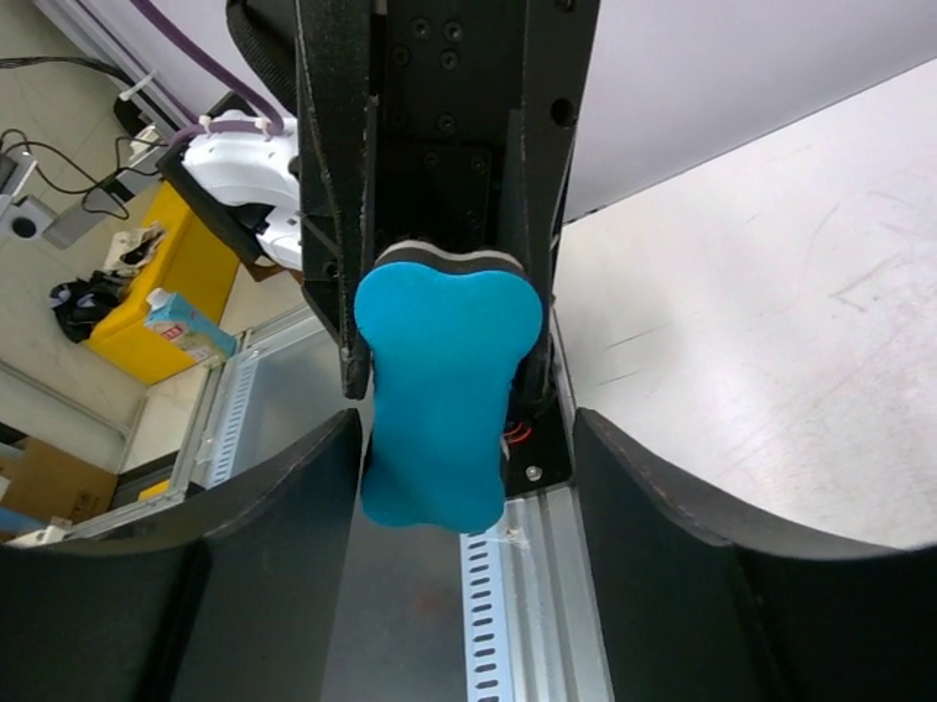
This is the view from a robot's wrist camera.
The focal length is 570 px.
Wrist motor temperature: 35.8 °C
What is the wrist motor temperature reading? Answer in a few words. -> 35.8 °C
Tell the distance of the fingers tips to the blue eraser at column 447, row 380. I need it in centimeters. -> 3 centimetres, roughly.
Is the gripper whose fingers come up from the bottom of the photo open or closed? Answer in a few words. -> It is open.
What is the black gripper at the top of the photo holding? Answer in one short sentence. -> It is holding a blue, bone-shaped object that looks like an eraser.
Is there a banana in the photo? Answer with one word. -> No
